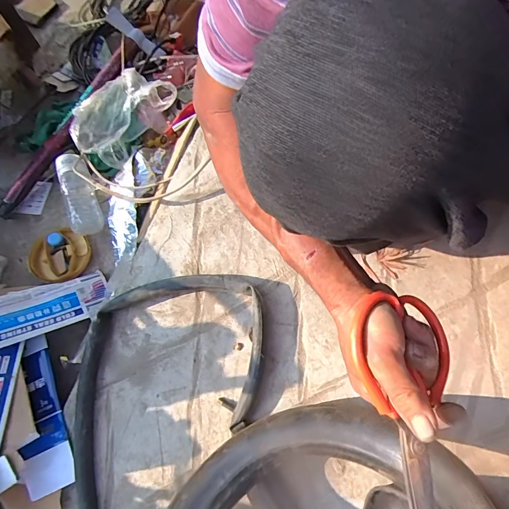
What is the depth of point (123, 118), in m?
0.776
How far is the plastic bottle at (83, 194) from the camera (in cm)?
80.0
